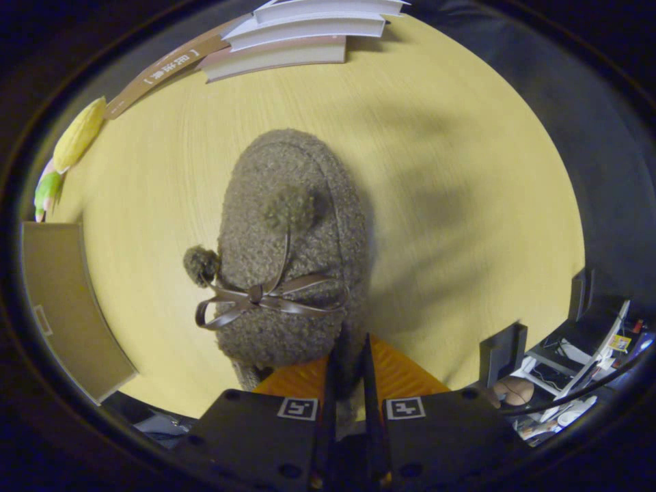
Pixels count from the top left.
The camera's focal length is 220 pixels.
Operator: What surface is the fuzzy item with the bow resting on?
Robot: A yellowish tabletop
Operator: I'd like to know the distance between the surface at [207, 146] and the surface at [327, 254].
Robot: 176 mm
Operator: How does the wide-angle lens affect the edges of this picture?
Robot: The edges look strongly curved and fade into a dark circular border.
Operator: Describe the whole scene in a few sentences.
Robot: A fuzzy brown slipper-like shoe with a ribbon bow and pom-poms sits on a yellowish table, with a gripper's orange-and-black fingers at its near end. Books, a brown box-like object and a yellow and green item are around the table's edge. A cluttered area is visible at the lower right.
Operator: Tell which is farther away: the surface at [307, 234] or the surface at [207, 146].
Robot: the surface at [207, 146]
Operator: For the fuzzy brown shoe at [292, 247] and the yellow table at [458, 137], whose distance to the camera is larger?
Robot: the yellow table
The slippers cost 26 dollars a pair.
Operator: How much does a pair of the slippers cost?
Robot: A pair of the slippers costs 26 dollars.
